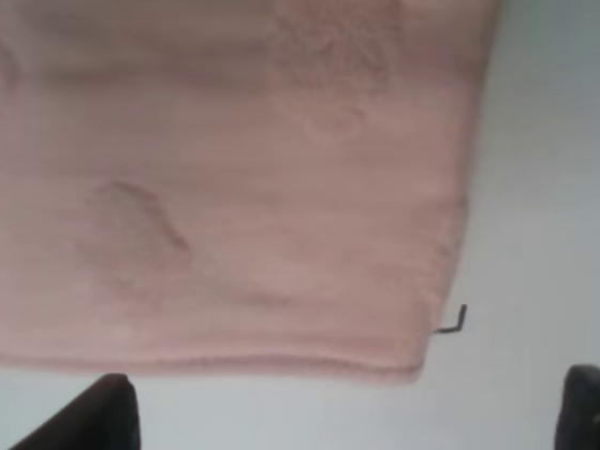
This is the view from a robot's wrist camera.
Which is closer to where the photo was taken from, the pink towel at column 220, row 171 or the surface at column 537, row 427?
pink towel at column 220, row 171
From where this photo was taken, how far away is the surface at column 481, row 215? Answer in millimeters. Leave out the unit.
161
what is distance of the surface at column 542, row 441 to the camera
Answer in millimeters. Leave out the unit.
182
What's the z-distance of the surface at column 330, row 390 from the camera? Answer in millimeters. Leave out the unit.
176
